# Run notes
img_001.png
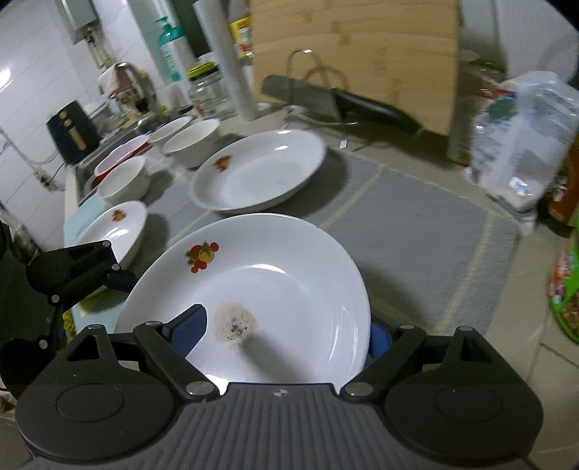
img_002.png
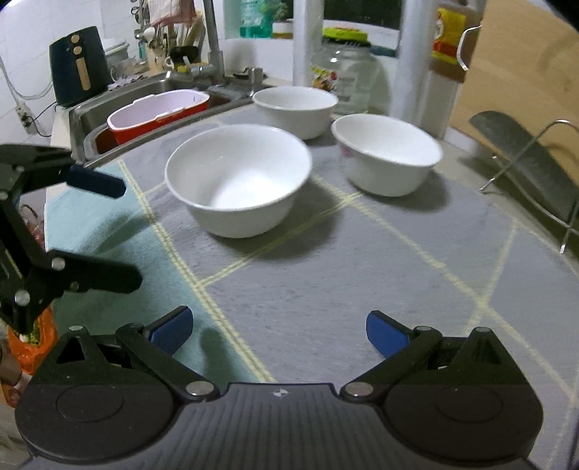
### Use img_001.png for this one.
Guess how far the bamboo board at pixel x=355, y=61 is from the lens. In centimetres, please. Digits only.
27.4

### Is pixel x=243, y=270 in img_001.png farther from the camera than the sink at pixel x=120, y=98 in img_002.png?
no

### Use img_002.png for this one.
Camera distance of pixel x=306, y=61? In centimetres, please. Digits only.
40.3

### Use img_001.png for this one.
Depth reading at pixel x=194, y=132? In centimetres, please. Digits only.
46.0

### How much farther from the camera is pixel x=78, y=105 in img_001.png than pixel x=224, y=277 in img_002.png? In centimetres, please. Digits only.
71.9

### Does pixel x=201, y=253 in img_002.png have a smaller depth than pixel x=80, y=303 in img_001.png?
yes

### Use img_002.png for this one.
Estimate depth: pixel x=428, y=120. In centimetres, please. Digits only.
36.7

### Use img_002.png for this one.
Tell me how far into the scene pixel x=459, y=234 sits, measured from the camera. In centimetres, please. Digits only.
21.7

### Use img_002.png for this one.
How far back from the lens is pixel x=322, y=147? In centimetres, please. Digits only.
30.7

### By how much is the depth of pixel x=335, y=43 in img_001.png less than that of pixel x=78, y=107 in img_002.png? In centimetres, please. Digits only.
33.4

